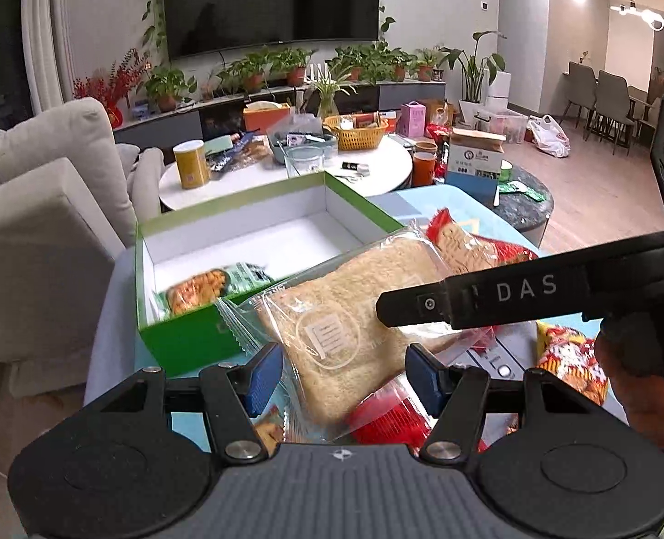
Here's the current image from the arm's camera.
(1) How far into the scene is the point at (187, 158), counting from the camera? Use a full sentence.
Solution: The camera sees the point at (187, 158) at a depth of 31.6 inches.
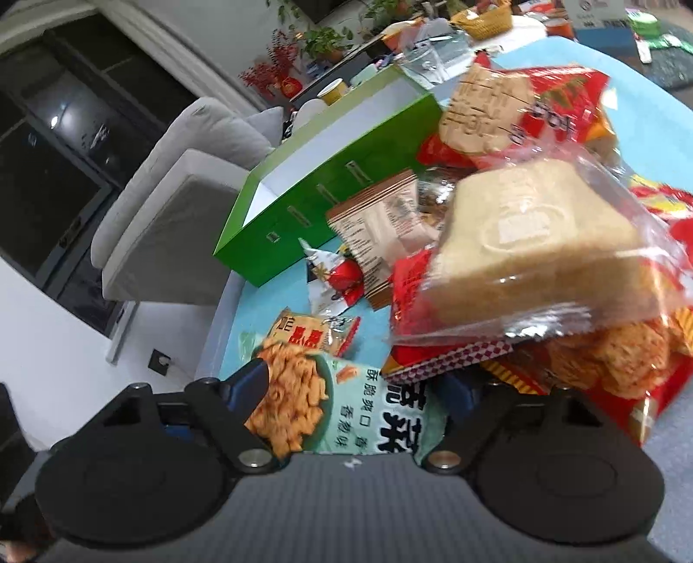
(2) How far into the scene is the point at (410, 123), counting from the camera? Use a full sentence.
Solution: The camera sees the point at (410, 123) at a depth of 9.4 inches.
